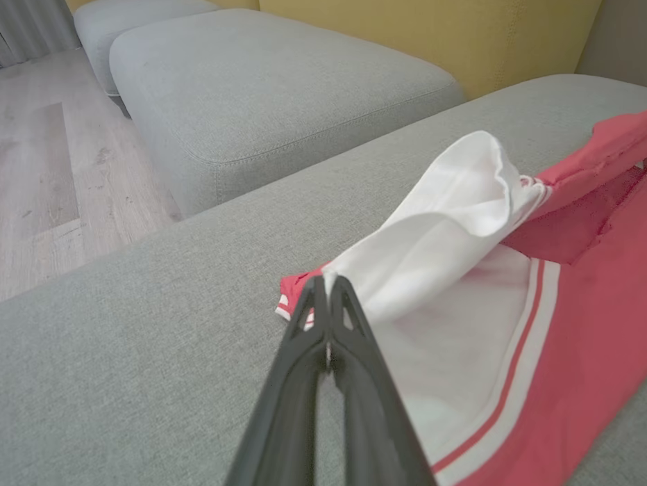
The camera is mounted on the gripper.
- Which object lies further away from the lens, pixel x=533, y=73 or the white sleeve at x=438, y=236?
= pixel x=533, y=73
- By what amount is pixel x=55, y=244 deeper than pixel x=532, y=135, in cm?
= 52.4
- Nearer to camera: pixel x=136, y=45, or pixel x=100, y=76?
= pixel x=136, y=45
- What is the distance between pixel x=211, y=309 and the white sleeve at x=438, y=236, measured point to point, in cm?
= 17.7
